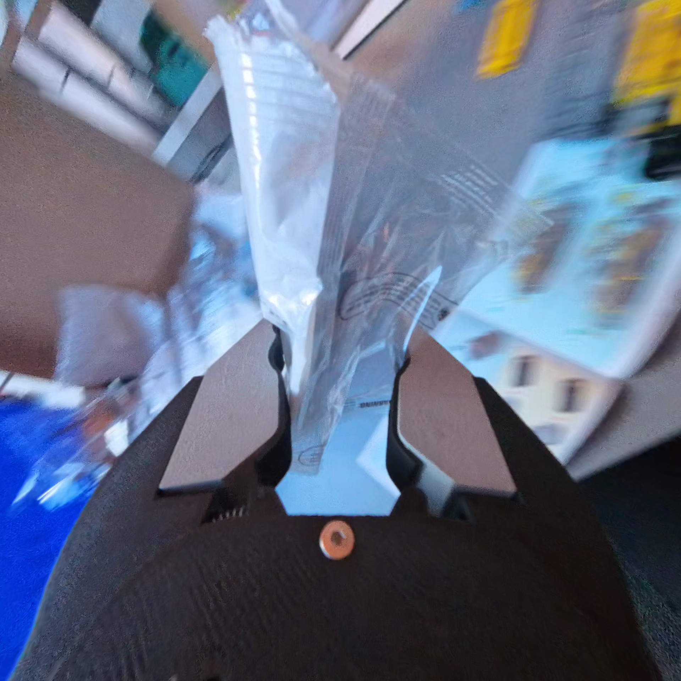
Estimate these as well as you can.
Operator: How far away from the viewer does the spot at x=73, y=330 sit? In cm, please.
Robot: I'd estimate 34.3 centimeters.
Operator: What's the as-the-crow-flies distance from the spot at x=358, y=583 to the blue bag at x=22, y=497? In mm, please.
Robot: They're about 465 millimeters apart.
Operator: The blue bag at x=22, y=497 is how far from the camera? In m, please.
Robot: Its depth is about 0.315 meters.
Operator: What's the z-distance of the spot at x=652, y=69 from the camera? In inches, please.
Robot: The camera is 6.1 inches from the spot at x=652, y=69.
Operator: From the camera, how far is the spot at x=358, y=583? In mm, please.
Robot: Around 45 millimeters.
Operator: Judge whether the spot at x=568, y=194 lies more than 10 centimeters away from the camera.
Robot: yes
